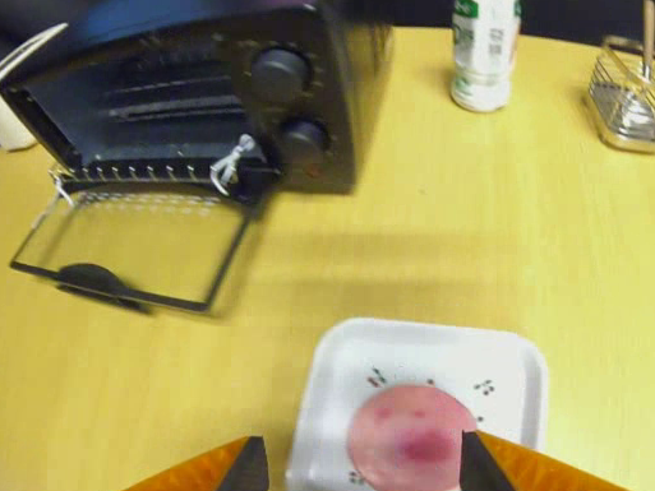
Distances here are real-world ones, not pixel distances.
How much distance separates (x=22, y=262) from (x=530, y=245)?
21.32 inches

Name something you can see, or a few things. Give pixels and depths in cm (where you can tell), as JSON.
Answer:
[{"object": "white square plate", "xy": [335, 395], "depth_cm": 26.2}, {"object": "black toaster oven", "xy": [226, 83]}, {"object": "round wooden table", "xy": [622, 281], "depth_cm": 26.0}, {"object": "small wire basket", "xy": [637, 96]}]

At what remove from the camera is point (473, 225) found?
1.043 ft

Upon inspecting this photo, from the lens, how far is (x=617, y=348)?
9.13 inches

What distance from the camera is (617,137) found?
12.61 inches

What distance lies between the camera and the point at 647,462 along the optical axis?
0.584ft

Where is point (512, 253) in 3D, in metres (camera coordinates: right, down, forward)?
(0.140, 0.005, 0.295)

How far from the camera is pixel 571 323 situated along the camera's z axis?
0.828 ft

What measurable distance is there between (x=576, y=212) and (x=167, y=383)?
367mm

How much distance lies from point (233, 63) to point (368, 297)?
0.208 m

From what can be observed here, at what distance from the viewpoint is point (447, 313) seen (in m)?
0.279

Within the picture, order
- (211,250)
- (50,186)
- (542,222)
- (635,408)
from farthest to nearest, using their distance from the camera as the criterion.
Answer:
(50,186) > (211,250) > (542,222) > (635,408)

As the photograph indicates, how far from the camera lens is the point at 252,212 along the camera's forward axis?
12.88 inches

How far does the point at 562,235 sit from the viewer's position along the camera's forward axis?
295mm

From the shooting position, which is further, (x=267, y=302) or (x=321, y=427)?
(x=267, y=302)

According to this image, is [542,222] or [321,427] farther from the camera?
[542,222]

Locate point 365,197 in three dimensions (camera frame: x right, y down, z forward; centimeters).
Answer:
(3.3, -4.8, 35.9)

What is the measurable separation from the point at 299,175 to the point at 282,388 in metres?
0.190
